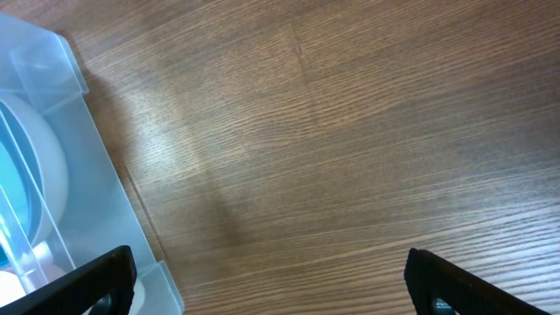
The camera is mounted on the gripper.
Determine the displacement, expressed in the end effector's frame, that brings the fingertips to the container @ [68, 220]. It's 18.1 cm to the left, 8.0 cm down and 12.5 cm forward in the gripper's frame.
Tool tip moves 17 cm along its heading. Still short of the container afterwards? No
